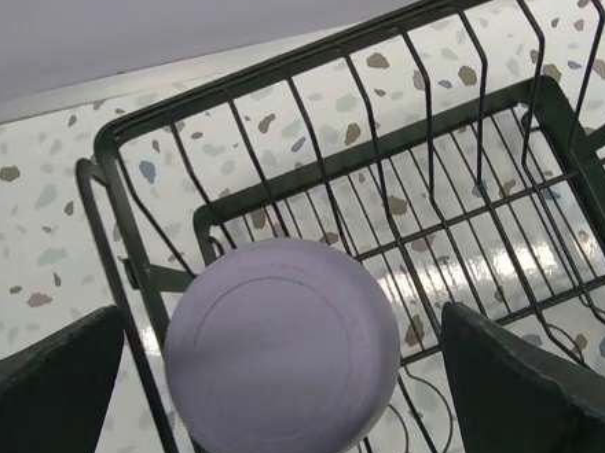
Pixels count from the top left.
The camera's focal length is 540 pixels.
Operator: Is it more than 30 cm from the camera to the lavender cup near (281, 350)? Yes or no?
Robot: no
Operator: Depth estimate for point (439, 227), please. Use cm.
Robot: 42.9 cm
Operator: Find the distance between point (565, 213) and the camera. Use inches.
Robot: 16.8 in
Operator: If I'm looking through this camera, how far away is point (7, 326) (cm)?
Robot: 44.4 cm
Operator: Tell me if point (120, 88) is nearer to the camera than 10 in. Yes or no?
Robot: no
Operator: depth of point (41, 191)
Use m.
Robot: 0.461 m
